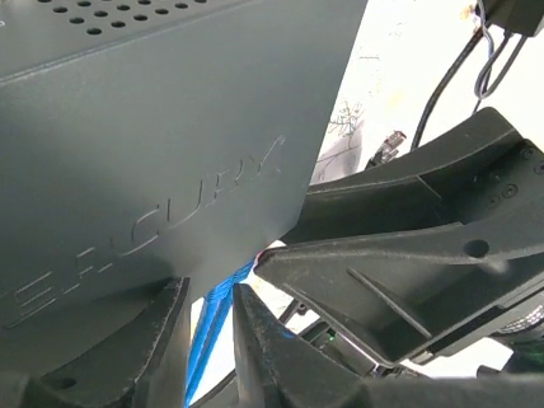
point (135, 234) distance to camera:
4.7 inches
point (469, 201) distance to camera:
9.0 inches
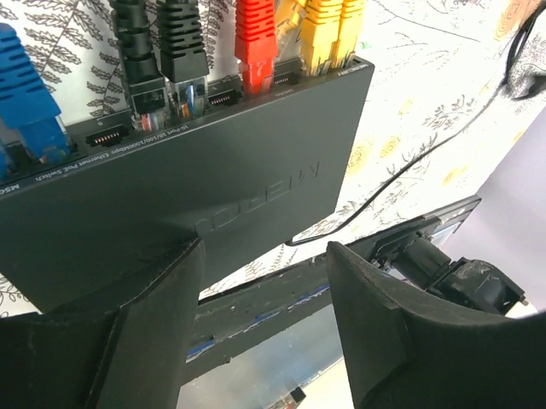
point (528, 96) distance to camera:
16.8 inches
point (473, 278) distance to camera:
16.3 inches
